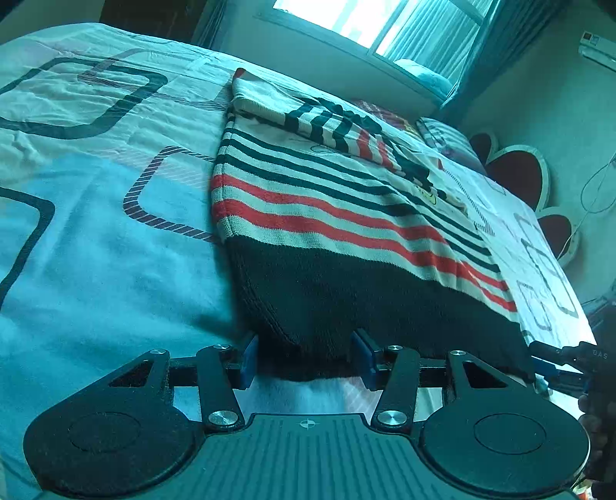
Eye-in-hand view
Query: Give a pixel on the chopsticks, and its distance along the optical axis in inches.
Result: I don't see any chopsticks in this image.
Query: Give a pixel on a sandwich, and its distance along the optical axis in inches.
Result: I can't tell, because I don't see any sandwich.
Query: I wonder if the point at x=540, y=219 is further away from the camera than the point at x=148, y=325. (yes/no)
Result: Yes
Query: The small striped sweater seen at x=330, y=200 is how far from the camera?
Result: Somewhere near 10.7 inches.
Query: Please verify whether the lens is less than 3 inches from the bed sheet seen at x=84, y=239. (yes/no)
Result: No
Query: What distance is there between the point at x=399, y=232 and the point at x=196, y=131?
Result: Around 9.5 inches.
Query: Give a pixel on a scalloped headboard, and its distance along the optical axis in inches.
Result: x=516, y=173, 62.4 inches
